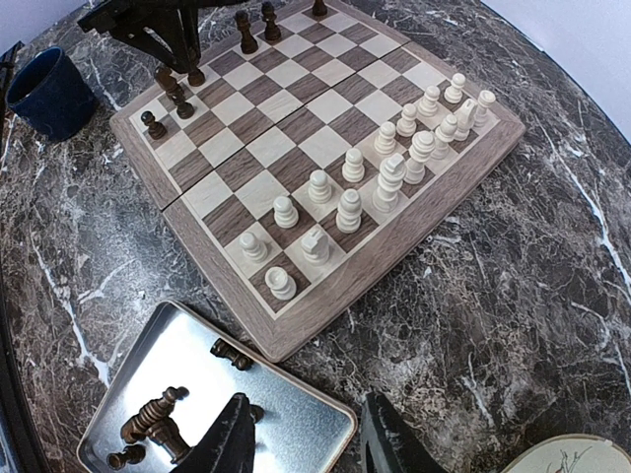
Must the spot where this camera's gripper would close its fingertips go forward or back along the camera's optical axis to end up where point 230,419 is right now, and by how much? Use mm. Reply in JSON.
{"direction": "back", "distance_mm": 17}

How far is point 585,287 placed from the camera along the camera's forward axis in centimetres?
22.1

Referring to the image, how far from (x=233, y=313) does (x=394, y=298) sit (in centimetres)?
11.4

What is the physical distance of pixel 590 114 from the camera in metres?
0.280

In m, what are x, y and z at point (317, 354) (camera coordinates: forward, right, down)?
(0.227, 0.008, 0.082)

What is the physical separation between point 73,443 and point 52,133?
1.080ft

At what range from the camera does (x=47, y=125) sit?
0.291 m

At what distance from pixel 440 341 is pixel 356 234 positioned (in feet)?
0.324

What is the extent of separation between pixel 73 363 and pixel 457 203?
0.344 meters

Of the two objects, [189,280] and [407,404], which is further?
[189,280]

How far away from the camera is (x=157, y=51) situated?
0.785ft

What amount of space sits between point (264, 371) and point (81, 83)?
36.5cm

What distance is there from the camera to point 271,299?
0.714 ft

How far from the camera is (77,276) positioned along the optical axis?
26.2 centimetres

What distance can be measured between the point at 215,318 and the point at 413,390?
0.501 feet

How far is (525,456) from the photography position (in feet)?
0.533

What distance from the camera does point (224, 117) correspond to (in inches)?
10.75

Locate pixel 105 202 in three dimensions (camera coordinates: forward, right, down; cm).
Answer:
(28.6, -19.3, -3.3)

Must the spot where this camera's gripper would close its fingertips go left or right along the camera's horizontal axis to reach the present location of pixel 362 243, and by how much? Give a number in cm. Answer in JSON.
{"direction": "right", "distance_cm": 3.7}

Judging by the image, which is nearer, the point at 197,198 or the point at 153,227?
the point at 197,198

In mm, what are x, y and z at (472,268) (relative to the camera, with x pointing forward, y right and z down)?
(238, 127, 24)

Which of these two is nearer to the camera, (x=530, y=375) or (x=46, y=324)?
(x=530, y=375)

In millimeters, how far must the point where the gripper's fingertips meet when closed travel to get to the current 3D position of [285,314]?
121

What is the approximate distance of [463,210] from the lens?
254mm

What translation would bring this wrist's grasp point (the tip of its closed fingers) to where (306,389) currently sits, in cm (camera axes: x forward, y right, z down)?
(10.9, -0.1, 4.6)
